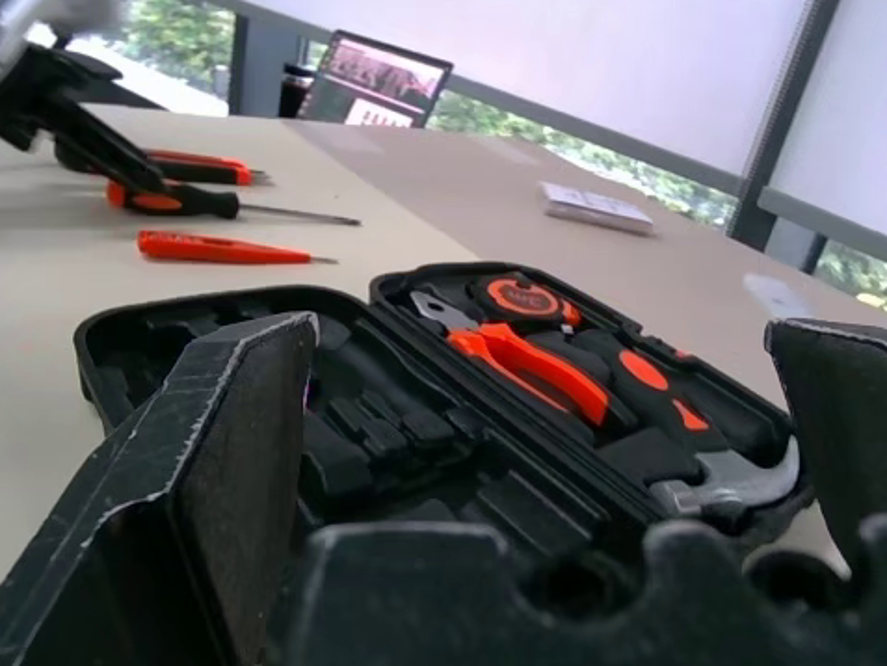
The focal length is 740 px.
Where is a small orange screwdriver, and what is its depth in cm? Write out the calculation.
Location: (158, 244)
Endpoints: (138, 243), (308, 253)
Apparent span = √((308 − 138)² + (253 − 243)²) = 170 px
True span ≈ 10.8 cm
Distance = focal length × true span / apparent span = 740 × 10.8 / 170 = 47.0 cm
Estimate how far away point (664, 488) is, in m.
0.30
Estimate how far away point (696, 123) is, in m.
0.99
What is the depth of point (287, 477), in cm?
8.7
